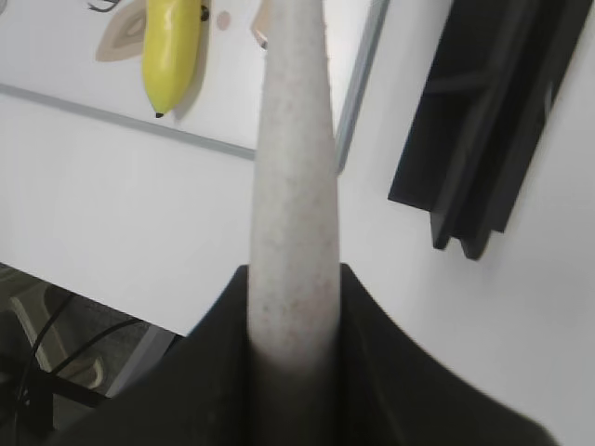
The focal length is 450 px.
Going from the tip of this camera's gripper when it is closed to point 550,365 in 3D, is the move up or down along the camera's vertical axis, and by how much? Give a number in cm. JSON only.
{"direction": "down", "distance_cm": 8.2}

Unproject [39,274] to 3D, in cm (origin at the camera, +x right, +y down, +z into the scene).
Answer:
(-23.4, 6.2, 41.5)

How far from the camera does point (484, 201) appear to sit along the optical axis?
0.200 m

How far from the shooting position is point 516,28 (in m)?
0.178

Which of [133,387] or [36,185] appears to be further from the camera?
[36,185]

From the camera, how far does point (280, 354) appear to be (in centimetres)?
8.4

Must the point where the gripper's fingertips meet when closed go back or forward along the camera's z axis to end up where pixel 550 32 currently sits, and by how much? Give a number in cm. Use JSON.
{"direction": "forward", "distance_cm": 5.4}

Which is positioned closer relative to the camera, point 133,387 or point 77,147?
point 133,387

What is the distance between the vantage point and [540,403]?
314mm

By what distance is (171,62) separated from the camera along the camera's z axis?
314mm

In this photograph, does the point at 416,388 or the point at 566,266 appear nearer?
the point at 416,388

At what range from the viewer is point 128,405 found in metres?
0.064

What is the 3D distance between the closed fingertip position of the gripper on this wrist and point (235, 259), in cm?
24.4

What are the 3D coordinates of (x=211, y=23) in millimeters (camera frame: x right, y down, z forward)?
(-63, -132, 331)

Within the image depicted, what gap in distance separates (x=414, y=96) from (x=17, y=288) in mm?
1342

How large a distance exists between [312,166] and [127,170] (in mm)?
321

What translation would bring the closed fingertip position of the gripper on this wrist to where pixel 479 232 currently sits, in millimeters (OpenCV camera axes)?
(79, -14, 76)

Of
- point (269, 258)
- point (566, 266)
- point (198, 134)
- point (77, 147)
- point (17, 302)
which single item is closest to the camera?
point (269, 258)

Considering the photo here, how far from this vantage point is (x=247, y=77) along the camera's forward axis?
330 millimetres

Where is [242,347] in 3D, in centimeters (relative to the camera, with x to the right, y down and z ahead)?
(-1.1, 2.6, 8.5)

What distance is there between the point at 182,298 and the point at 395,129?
21.7 cm

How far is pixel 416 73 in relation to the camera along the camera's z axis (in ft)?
0.998

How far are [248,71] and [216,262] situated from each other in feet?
0.491

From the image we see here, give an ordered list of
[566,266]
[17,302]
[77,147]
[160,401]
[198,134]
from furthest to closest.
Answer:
[17,302], [77,147], [198,134], [566,266], [160,401]

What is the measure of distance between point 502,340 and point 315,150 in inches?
11.17

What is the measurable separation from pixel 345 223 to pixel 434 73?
118 mm

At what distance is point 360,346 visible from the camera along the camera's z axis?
0.080 m
